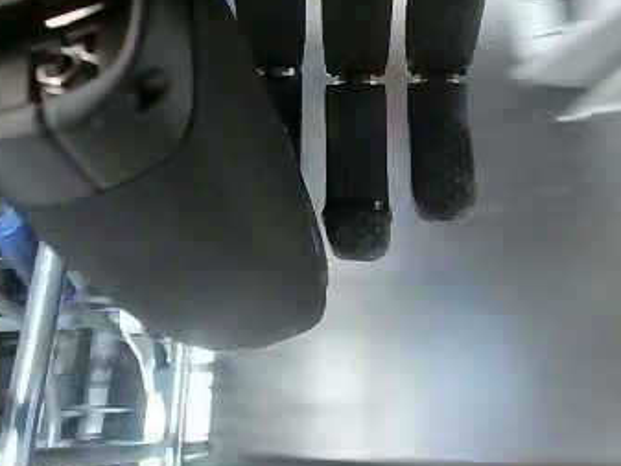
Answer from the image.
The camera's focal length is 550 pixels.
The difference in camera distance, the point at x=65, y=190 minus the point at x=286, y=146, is -2.1 cm.
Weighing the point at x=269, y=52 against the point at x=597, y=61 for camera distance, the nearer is the point at x=269, y=52.
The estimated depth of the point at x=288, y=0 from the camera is 12.5 cm.
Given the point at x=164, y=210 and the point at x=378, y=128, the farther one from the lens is the point at x=378, y=128.
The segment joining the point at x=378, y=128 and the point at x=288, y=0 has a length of 3.8 cm.
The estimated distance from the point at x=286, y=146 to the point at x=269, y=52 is 6.2 cm.
